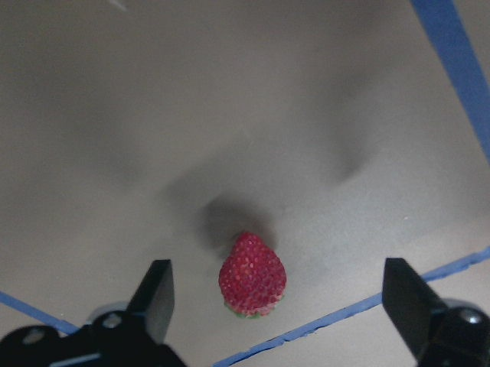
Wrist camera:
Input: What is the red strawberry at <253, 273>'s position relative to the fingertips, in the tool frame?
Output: The move is 1.1 cm left, 0.0 cm down and 0.3 cm back.
